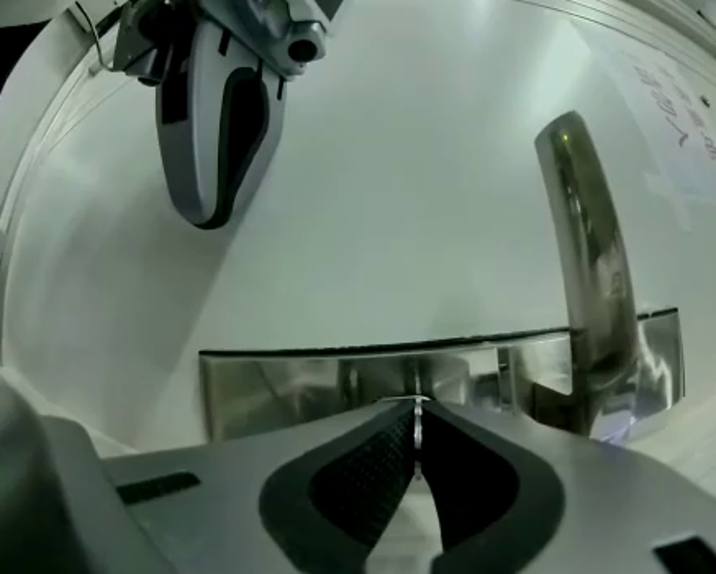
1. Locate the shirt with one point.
Not visible.
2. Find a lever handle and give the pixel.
(589, 266)
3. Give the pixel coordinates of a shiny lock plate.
(302, 374)
